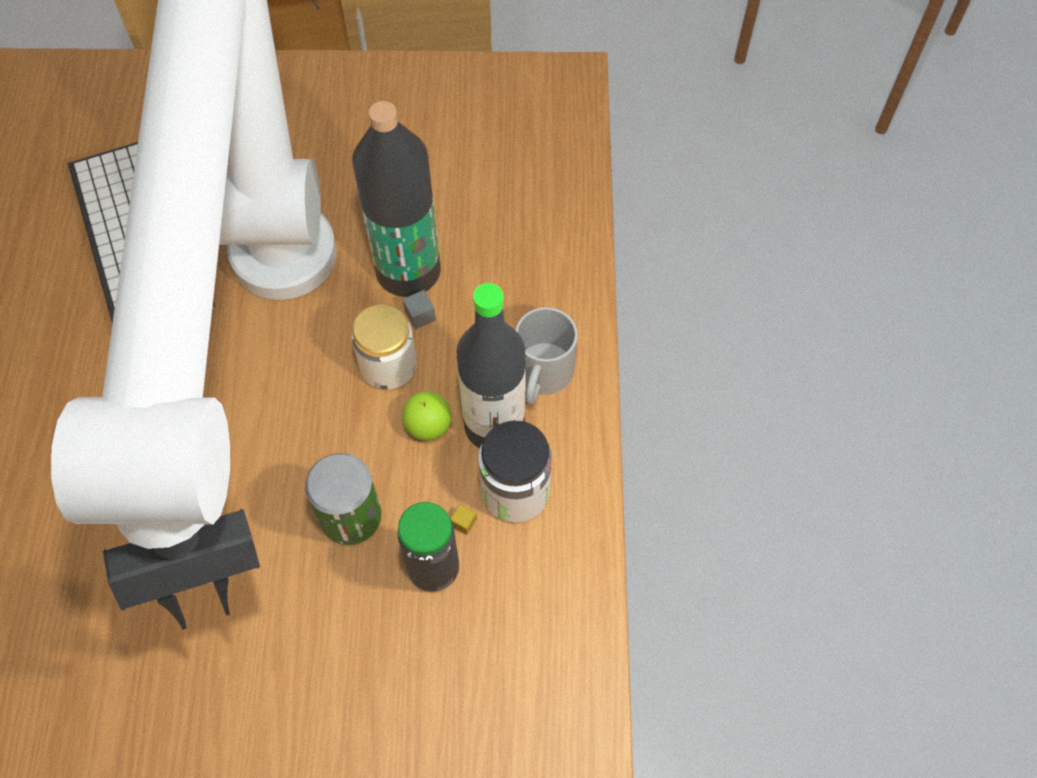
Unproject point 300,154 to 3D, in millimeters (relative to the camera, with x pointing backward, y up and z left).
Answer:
(-1576, 334, 311)

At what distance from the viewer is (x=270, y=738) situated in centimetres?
120.8

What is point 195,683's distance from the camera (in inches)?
48.63

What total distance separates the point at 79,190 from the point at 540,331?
0.68m

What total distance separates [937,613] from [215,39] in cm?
165.5

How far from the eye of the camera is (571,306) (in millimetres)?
1460

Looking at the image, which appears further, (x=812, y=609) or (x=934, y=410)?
(x=934, y=410)

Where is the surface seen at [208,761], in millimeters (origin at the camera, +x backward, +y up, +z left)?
(-1197, -403, 335)

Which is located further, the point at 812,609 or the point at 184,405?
the point at 812,609

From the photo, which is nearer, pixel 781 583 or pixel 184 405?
pixel 184 405

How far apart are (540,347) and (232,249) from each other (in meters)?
0.43

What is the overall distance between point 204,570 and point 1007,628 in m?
1.60

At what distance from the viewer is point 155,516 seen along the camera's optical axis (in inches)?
36.01

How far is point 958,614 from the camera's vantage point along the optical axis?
6.779 feet

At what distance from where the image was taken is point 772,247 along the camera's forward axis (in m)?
2.44

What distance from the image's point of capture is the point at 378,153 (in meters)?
1.24

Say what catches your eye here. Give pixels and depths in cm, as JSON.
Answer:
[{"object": "jar", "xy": [515, 471], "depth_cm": 121.8}, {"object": "block", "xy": [463, 519], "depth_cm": 129.9}]

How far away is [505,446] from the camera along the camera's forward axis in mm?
1232
